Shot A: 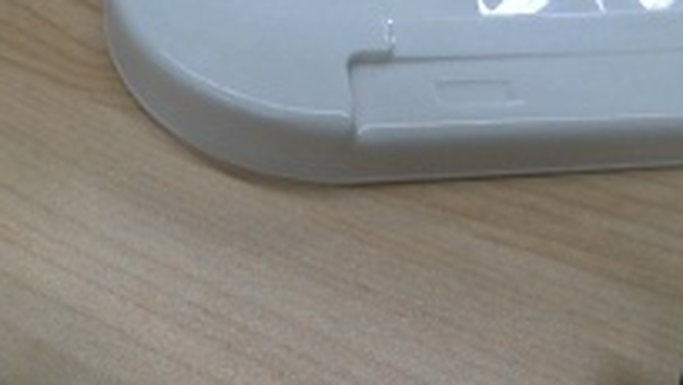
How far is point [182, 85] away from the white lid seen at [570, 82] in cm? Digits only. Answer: 6.0
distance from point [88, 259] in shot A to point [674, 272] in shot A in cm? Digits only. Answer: 8.8
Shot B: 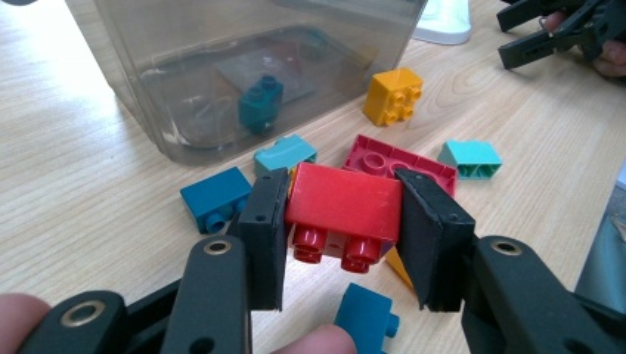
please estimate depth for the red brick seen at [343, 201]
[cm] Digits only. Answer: 9.1
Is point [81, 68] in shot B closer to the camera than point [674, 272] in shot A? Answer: No
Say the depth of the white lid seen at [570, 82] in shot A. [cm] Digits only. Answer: 11.9
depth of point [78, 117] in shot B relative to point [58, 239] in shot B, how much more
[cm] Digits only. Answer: 5.4
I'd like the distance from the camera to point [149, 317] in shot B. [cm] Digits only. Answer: 6.4
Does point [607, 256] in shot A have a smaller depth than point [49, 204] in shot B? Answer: Yes
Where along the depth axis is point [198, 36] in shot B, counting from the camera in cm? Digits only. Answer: 12.3
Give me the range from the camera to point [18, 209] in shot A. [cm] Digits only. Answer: 10.9
